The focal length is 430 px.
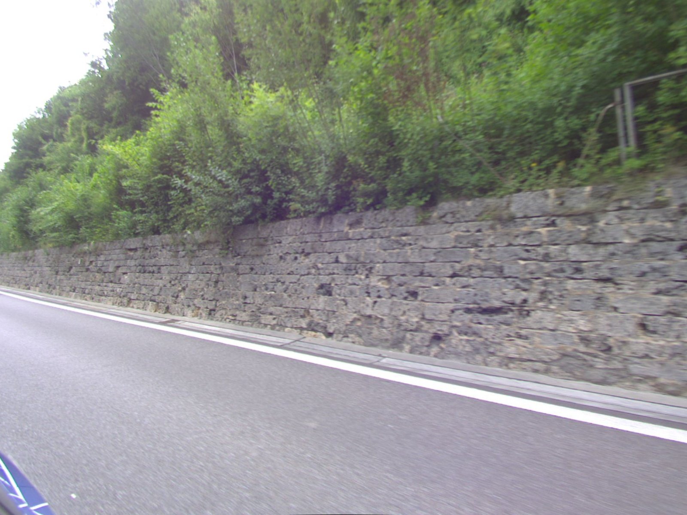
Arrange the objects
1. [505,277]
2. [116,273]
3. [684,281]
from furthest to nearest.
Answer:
1. [116,273]
2. [505,277]
3. [684,281]

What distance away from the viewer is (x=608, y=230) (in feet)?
16.4

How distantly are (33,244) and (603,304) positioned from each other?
29.7m

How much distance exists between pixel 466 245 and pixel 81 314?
39.3 ft

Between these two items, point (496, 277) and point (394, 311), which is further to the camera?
point (394, 311)

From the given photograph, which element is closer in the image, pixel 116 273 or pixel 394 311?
pixel 394 311

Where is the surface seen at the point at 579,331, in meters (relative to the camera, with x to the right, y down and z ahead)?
(2.72, 0.83, 4.94)

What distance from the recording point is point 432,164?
675 centimetres

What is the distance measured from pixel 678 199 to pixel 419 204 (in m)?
3.25

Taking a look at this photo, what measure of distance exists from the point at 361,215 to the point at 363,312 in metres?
1.74

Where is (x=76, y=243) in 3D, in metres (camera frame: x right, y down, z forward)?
(-12.14, -0.60, 19.46)

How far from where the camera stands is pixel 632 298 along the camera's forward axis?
4724mm

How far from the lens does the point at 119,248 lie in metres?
15.2

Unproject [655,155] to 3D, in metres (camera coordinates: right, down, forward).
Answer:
(3.76, -1.20, 5.16)

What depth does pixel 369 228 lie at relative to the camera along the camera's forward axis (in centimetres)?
749

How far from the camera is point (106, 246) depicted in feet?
53.4

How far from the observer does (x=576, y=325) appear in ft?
16.4

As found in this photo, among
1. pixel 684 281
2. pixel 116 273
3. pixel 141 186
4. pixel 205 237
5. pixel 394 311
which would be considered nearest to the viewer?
pixel 684 281

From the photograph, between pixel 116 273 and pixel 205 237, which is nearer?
pixel 205 237

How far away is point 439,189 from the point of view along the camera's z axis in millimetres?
8269

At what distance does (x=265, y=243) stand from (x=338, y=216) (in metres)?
2.07

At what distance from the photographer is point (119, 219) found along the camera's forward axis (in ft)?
52.9

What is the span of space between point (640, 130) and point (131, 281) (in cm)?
1364
